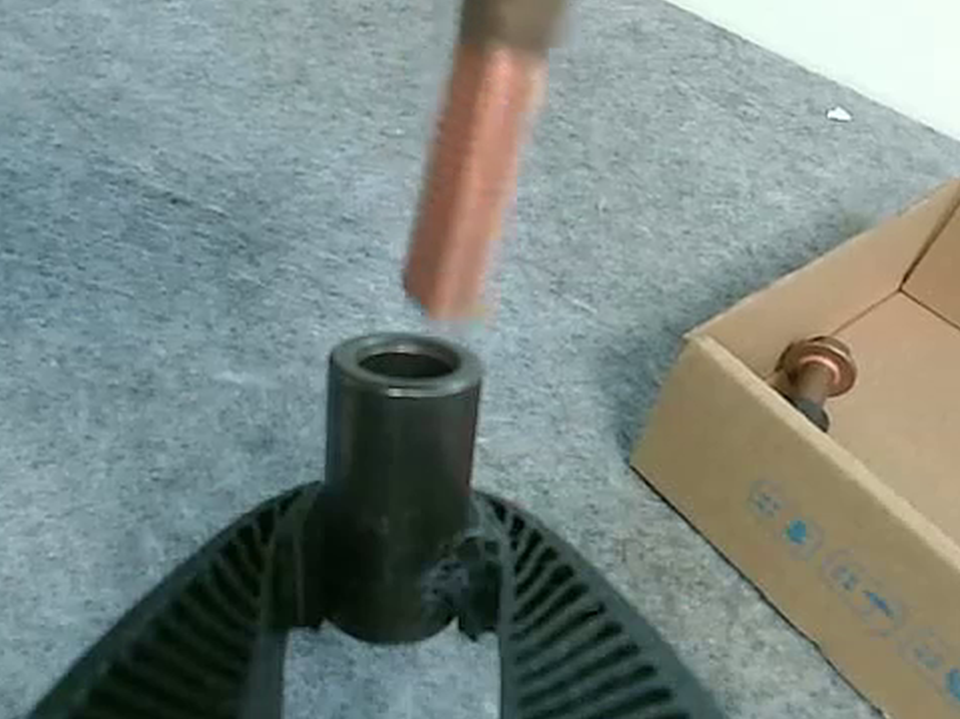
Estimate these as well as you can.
the cardboard box camera depth:
18.9 cm
est. length of the dark cylindrical metal sleeve at column 401, row 391:
3.9 cm
breadth of the dark cylindrical metal sleeve at column 401, row 391:
1.8 cm
